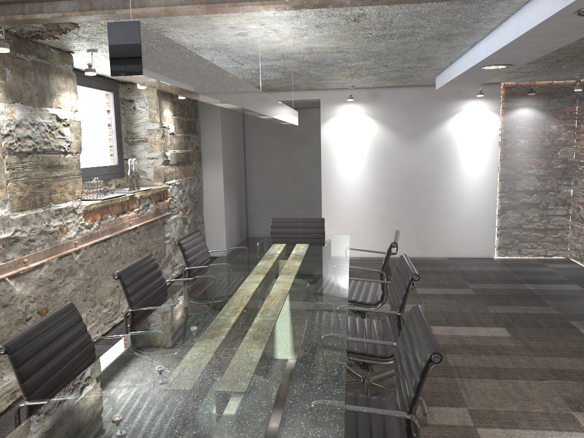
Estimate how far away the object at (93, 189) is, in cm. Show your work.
Edges: (83, 190), (105, 190)
Actual span ≈ 18.0 cm
Span in the image = 105 − 83 = 22 px
Focal length ≈ 510 px
Distance = focal length × actual span ÷ span in the image = 510 × 18.0 ÷ 22 = 417.3 cm
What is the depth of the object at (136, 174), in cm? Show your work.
Edges: (135, 158), (136, 190)
Actual span ≈ 30.9 cm
Span in the image = √((136 − 135)² + (190 − 158)²) = 32 px
Distance = focal length × actual span ÷ span in the image = 510 × 30.9 ÷ 32 = 492.5 cm
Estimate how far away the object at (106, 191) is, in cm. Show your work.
Edges: (96, 195), (115, 192)
Actual span ≈ 16.9 cm
Span in the image = √((115 − 96)² + (195 − 192)²) = 19 px
Distance = focal length × actual span ÷ span in the image = 510 × 16.9 ÷ 19 = 453.6 cm
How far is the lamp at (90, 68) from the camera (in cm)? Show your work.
Edges: (91, 48), (90, 76)
Actual span ≈ 19.0 cm
Span in the image = √((91 − 90)² + (76 − 48)²) = 28 px
Distance = focal length × actual span ÷ span in the image = 510 × 19.0 ÷ 28 = 346.1 cm
